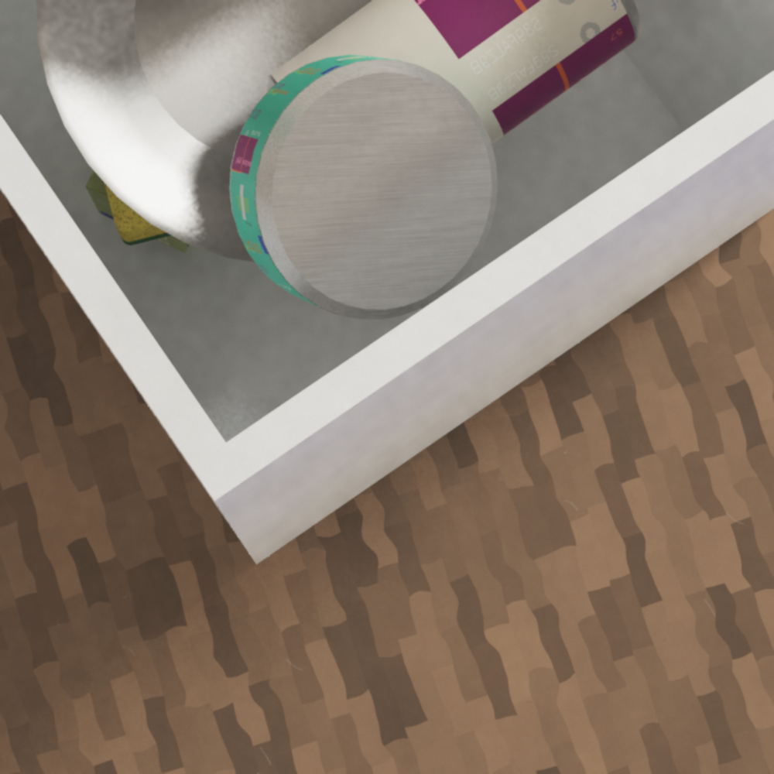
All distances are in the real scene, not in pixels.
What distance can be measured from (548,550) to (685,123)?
0.185m

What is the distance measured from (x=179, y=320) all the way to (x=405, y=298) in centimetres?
18.9

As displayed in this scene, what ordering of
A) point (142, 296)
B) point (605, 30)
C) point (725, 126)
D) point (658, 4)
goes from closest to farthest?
point (725, 126) < point (605, 30) < point (658, 4) < point (142, 296)

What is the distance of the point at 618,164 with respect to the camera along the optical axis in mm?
853

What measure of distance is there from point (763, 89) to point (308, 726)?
32.6cm

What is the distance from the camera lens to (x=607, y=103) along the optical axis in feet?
2.813

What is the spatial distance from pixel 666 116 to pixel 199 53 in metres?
0.213

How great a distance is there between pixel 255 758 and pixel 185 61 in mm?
275

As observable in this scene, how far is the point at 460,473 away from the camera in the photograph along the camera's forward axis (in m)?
0.833

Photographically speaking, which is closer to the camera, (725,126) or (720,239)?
(725,126)

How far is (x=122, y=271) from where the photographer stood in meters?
0.844

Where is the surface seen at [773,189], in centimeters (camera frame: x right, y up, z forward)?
(14.9, 7.6, 79.3)

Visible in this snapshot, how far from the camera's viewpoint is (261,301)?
84.2 cm

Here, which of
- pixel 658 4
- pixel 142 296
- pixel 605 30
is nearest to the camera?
pixel 605 30

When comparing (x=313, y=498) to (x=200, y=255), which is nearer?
(x=313, y=498)

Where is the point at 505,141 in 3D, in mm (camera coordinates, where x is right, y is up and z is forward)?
(49, 102, 854)

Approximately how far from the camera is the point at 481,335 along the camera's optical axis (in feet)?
2.135

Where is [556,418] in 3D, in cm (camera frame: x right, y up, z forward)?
(6.9, -1.3, 83.7)

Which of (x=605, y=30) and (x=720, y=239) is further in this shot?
(x=720, y=239)

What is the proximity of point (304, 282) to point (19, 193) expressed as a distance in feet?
0.314

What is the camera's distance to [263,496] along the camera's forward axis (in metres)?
0.666

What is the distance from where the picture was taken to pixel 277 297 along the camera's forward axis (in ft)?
2.764

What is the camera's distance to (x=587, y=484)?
32.79 inches
